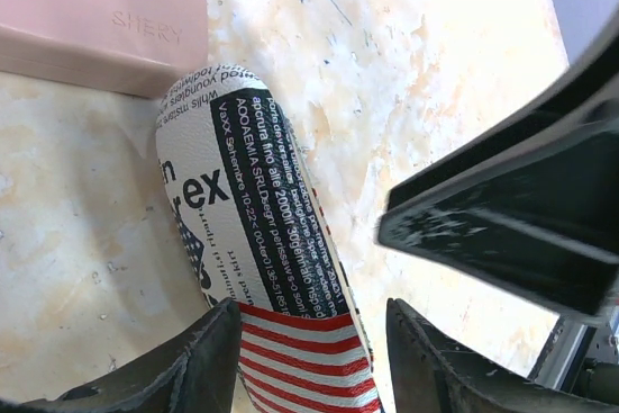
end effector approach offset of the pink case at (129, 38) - 7.3 cm
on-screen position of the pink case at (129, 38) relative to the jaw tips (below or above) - Above
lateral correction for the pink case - Left by 6.5 cm
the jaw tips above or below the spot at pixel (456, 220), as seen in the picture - Below
